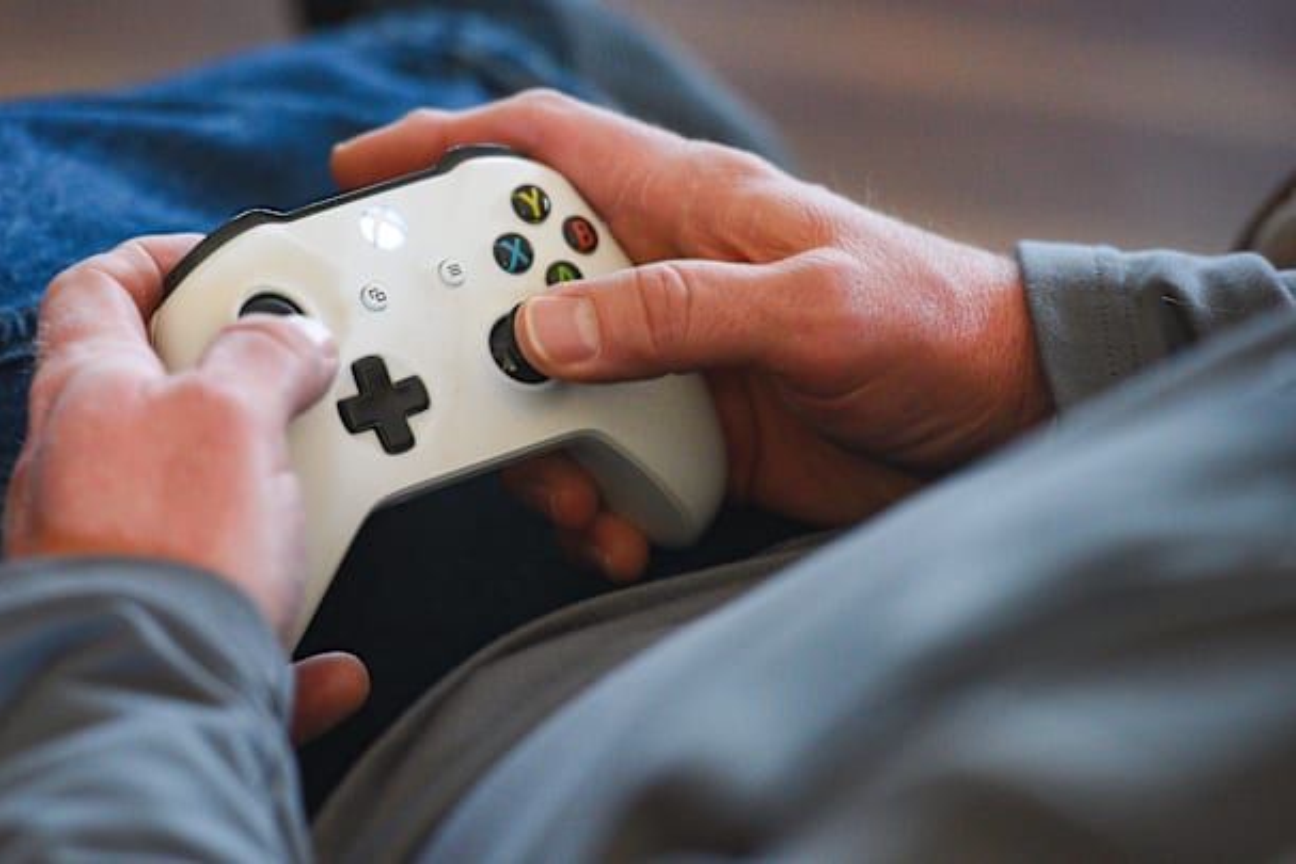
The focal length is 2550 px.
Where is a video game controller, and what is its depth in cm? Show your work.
Position in the image: (443, 348)
Endpoints: (195, 250), (720, 459)
Size in pixels = sqrt((720 - 195)**2 + (459 - 250)**2) = 565 px
Real size ~ 13.5 cm
Depth = focal length * real size / size in pixels = 2550 * 13.5 / 565 = 60.9 cm
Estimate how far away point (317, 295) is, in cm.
59.7
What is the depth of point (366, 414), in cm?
59.0
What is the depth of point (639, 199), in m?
0.669
